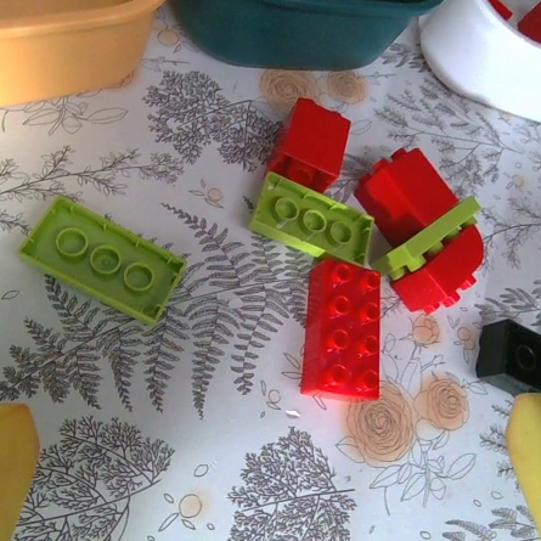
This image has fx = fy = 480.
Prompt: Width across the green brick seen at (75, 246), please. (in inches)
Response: Just about 1.3 in.

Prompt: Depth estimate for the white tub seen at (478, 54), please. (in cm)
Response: Roughly 29.9 cm from the viewpoint.

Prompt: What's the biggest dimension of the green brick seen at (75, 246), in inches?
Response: Estimated 2.5 in.

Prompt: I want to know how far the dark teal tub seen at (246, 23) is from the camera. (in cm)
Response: 24.2 cm.

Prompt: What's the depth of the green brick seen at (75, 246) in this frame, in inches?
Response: Around 8.0 in.

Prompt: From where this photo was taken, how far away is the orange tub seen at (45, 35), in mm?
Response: Around 179 mm.

